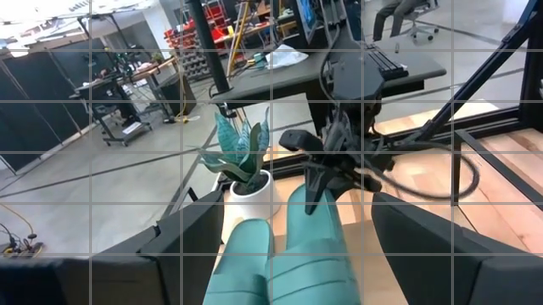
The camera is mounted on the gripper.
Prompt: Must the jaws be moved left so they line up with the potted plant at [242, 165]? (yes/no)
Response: Yes.

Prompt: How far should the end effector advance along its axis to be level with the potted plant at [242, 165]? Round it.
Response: 39 cm.

